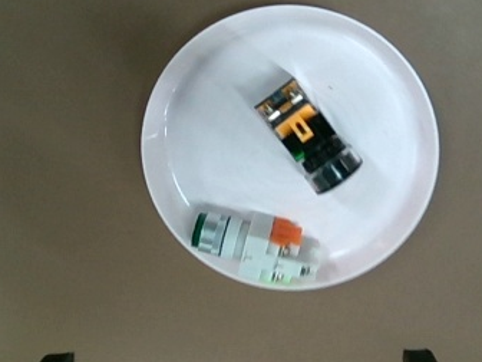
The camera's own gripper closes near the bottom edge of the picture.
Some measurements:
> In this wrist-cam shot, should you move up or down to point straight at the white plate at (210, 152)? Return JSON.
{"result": "up"}
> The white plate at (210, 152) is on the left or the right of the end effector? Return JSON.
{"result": "left"}
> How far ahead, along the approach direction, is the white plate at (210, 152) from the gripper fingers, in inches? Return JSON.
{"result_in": 7.9}
